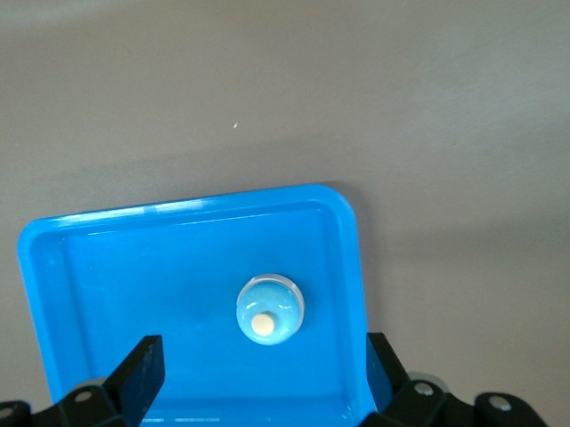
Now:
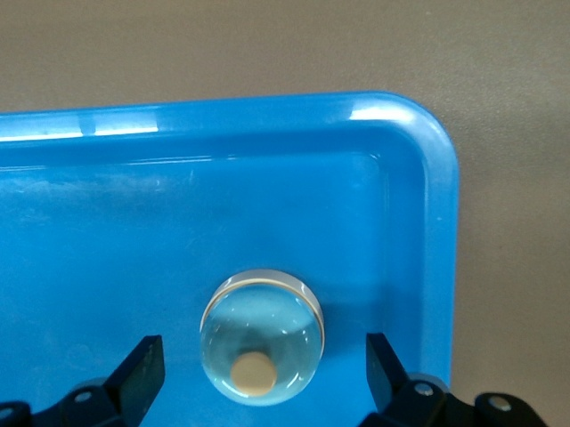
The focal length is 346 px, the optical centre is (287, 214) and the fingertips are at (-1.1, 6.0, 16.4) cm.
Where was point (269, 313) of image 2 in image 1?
[272, 295]
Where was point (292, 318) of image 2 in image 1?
[284, 298]
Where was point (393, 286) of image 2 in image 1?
[333, 278]
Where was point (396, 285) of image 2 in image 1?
[334, 278]
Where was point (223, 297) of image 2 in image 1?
[248, 288]
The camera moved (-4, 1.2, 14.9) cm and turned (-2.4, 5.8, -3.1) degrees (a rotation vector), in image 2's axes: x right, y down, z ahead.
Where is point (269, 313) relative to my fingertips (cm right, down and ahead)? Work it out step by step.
In image 1: (272, 295)
Lens distortion: small
Corrected for the turn = (272, 295) rotated by (2.4, -5.8, 3.1) degrees = (233, 279)
Shift in x = 233 - 269 = -36 px
Pixels from centre = 233 - 287 = -54 px
Depth = (focal length * move right - pixels from centre * move ahead) / shift = (346 * (-4) - (-54) * 14.9) / (-36) = (-1384 - (-804.6)) / (-36) = -579.4 / (-36) = 16.1 cm
Right of the camera = (x - centre x) * depth / focal length = (269 - 287) * 16.1 / 346 = -0.8 cm
Down from the camera = (y - centre y) * depth / focal length = (313 - 214) * 16.1 / 346 = 4.6 cm
From the fingertips = (right, down, depth) - fingertips = (-0.8, 4.6, 16.1) - (-1.1, 6.0, 16.4) = (0.3, -1.4, -0.3) cm
Is that point where the fingertips would close? maybe
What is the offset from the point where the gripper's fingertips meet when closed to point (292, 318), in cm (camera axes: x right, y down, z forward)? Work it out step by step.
In image 1: (284, 298)
Lens distortion: small
Corrected for the turn = (284, 298) rotated by (2.4, -5.8, 3.1) degrees = (245, 282)
Shift in x = 245 - 292 = -47 px
Pixels from centre = 245 - 287 = -42 px
Depth = (focal length * move right - pixels from centre * move ahead) / shift = (346 * (-4) - (-42) * 14.9) / (-47) = (-1384 - (-625.8)) / (-47) = -758.2 / (-47) = 16.1 cm
Right of the camera = (x - centre x) * depth / focal length = (292 - 287) * 16.1 / 346 = 0.2 cm
Down from the camera = (y - centre y) * depth / focal length = (318 - 214) * 16.1 / 346 = 4.8 cm
From the fingertips = (right, down, depth) - fingertips = (0.2, 4.8, 16.1) - (-1.1, 6.0, 16.4) = (1.3, -1.2, -0.3) cm
Is that point where the fingertips would close? maybe
